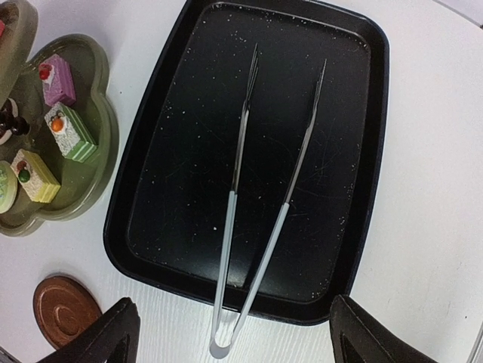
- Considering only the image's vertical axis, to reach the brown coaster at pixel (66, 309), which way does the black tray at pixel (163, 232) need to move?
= down
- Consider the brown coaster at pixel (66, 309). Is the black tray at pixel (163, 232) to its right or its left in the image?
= right
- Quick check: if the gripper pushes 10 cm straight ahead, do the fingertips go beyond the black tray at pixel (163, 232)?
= Nope.
